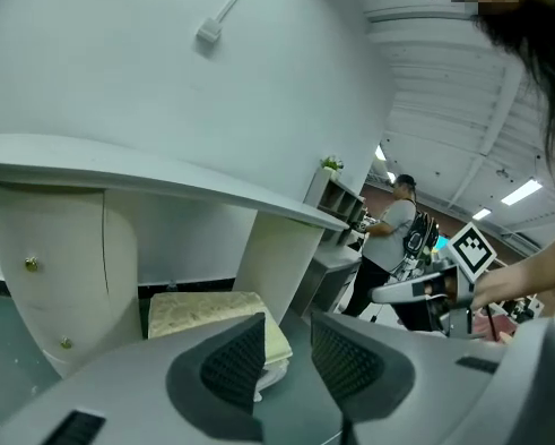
The range from the camera to the spot at x=162, y=299 is 391 mm.
When the spot at x=337, y=207 and the spot at x=146, y=224 are compared by distance to the camera, the closer is the spot at x=146, y=224.
The distance between the lens and the spot at x=388, y=155 is 3158 mm.
The distance between the lens and the spot at x=366, y=337 is 58 mm.
From where the picture was taken, the spot at x=167, y=122 is about 561 mm away.
